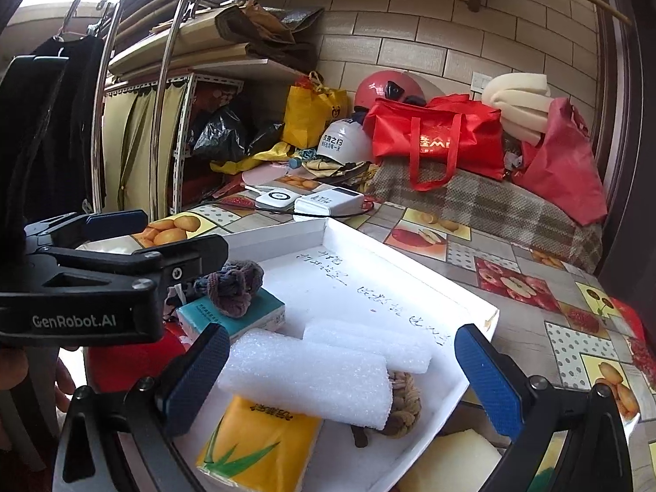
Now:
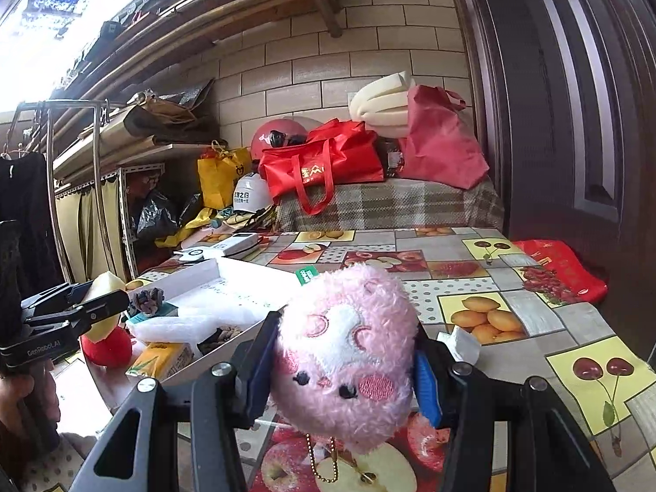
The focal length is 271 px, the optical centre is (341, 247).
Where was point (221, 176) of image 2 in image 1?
[313, 112]
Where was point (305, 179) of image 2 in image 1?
[423, 148]
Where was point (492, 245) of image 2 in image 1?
[600, 299]
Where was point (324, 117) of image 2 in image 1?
[445, 87]
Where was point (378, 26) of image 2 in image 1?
[518, 18]
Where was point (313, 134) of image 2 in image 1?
[436, 101]
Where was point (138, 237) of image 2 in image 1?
[193, 154]
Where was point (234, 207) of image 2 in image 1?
[319, 151]
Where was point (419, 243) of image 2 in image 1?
[540, 271]
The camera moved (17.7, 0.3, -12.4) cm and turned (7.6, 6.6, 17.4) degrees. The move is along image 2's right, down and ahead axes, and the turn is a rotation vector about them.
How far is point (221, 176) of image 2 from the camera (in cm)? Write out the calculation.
Match in image 1: (313, 112)
Lens distortion: too large to triangulate
Estimated depth ≈ 99.6 cm
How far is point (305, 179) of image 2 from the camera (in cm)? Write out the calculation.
Match in image 1: (423, 148)
Lens distortion: too large to triangulate
Estimated depth ≈ 82.6 cm
